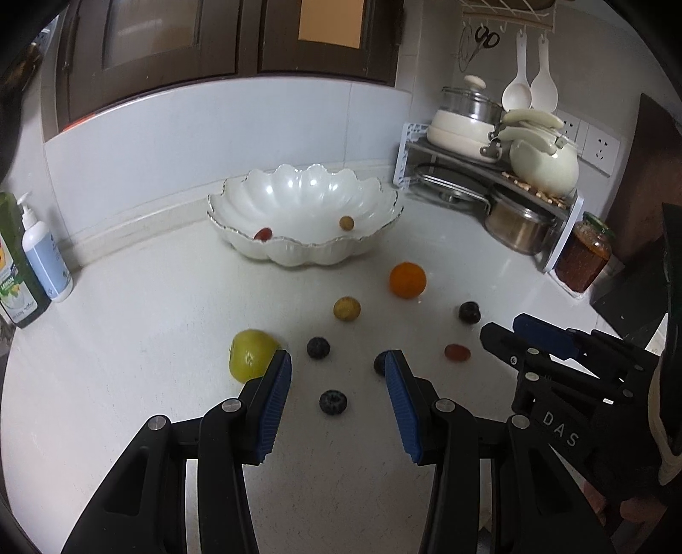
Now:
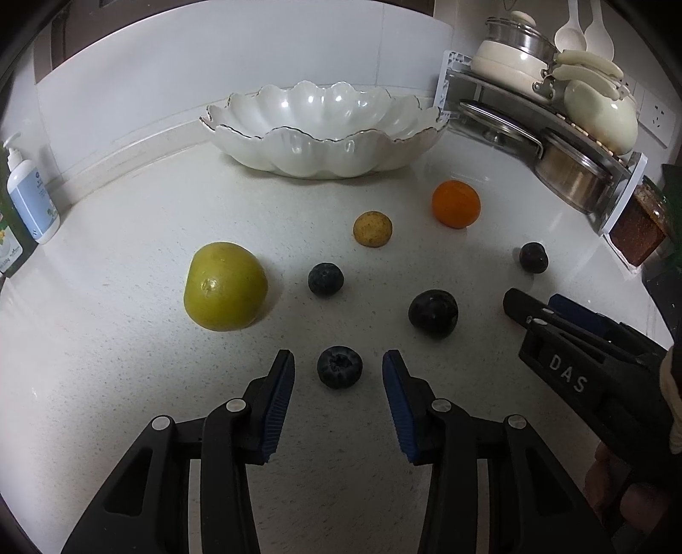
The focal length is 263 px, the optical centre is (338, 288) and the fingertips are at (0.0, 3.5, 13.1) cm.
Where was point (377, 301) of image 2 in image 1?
[353, 360]
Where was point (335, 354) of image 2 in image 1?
[329, 394]
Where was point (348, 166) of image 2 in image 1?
[327, 258]
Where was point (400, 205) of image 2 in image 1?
[366, 284]
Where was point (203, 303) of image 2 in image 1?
[246, 369]
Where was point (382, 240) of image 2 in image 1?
[354, 316]
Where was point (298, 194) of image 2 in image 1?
[289, 279]
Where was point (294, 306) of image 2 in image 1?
[298, 367]
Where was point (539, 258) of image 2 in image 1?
[473, 313]
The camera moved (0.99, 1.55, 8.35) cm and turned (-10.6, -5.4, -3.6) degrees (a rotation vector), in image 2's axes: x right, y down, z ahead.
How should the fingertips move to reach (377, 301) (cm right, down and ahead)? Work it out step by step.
In image 1: (353, 360)
Lens distortion: too large to triangulate
Estimated depth ≈ 16.2 cm
Right of the camera = (x - centre x) × depth / focal length = (377 - 338) × 16.2 / 263 = 2.4 cm
Down from the camera = (y - centre y) × depth / focal length = (301 - 288) × 16.2 / 263 = 0.8 cm
From the fingertips = (right, down, depth) - fingertips = (2.4, 0.8, 16.2) - (0.0, 3.5, 13.1) = (2.4, -2.7, 3.1) cm
Is that point where the fingertips would close? no
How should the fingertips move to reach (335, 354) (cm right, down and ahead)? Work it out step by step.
In image 1: (329, 394)
Lens distortion: small
With the camera's turn undone = (329, 394) rotated by (10.6, 5.4, 3.6) degrees = (349, 341)
Parallax in x = 349 - 335 = 14 px
Pixels from centre = 349 - 338 = 11 px
Depth = (focal length × move right - pixels from centre × move ahead) / parallax = (263 × 0.99 - 11 × 8.35) / 14 = (260.37 - 91.85) / 14 = 168.52 / 14 = 12.0 cm
Right of the camera = (x - centre x) × depth / focal length = (335 - 338) × 12.0 / 263 = -0.1 cm
Down from the camera = (y - centre y) × depth / focal length = (354 - 288) × 12.0 / 263 = 3.0 cm
From the fingertips = (right, down, depth) - fingertips = (-0.1, 3.0, 12.0) - (0.0, 3.5, 13.1) = (-0.1, -0.5, -1.1) cm
Is that point where the fingertips would close? yes
